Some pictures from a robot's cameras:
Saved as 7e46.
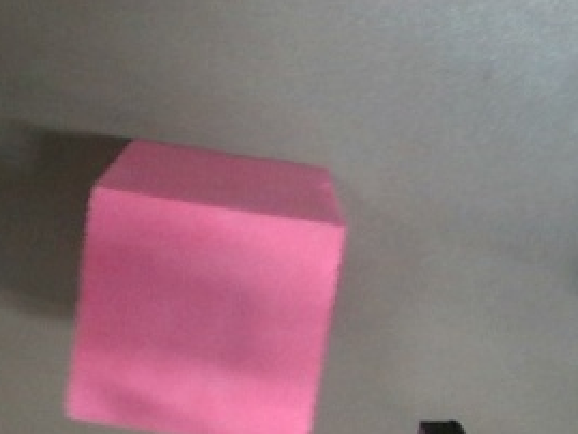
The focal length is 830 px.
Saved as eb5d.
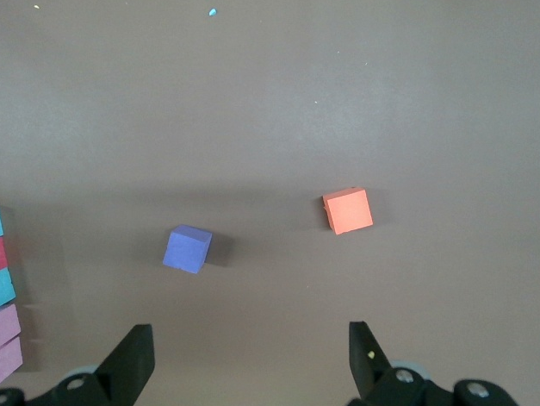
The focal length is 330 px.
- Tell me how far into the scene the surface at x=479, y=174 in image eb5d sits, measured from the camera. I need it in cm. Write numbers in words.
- fifty-seven centimetres
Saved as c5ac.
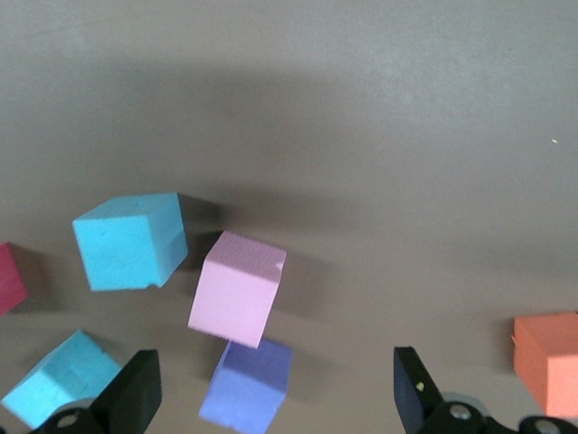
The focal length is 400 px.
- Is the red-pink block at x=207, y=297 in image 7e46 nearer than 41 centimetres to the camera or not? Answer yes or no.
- yes
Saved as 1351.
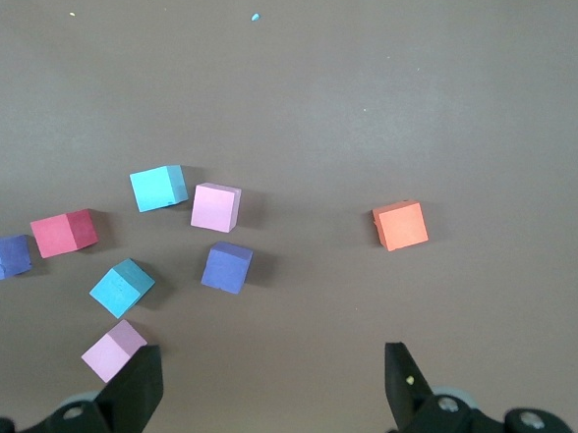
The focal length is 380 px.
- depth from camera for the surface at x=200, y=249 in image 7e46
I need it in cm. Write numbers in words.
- twenty centimetres
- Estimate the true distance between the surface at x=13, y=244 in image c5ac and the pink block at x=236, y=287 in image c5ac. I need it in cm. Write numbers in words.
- twenty-four centimetres
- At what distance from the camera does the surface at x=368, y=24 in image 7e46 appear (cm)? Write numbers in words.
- twenty-four centimetres
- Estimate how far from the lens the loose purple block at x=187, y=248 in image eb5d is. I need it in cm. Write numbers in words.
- fifty-five centimetres
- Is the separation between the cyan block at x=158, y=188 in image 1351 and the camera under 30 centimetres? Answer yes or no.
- no
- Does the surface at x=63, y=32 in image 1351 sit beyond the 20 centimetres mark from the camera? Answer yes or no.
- yes
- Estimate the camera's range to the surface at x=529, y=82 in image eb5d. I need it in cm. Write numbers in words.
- fifty-four centimetres
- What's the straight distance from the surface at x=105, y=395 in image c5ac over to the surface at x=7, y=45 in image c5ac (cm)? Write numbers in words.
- thirty-three centimetres
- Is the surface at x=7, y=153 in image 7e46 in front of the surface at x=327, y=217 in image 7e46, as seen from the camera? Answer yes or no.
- no
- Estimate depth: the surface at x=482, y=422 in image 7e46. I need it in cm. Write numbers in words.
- twenty-eight centimetres
